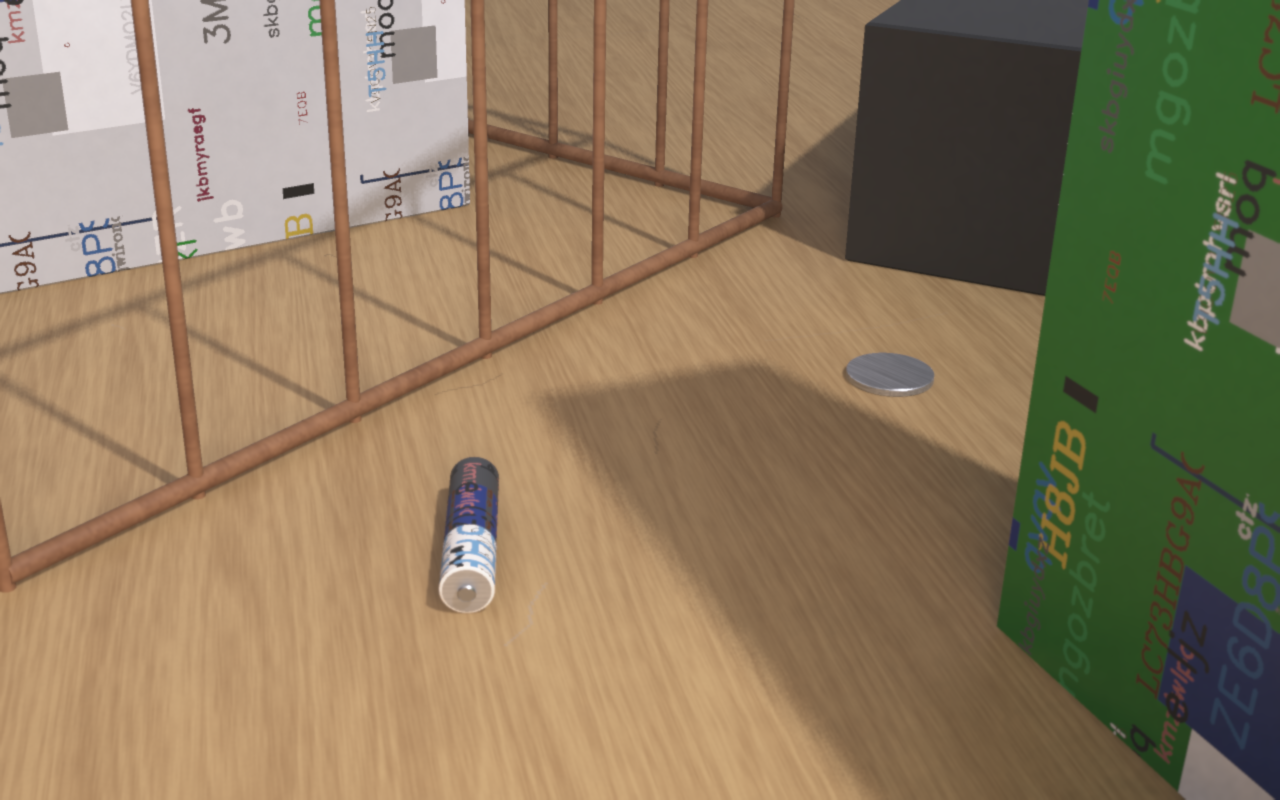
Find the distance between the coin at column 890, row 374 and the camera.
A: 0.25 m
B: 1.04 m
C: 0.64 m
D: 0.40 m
D
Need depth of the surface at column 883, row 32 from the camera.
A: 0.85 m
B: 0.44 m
B
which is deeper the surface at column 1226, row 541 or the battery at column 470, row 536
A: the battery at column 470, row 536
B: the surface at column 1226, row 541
A
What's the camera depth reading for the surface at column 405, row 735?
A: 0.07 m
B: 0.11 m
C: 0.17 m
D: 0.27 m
D
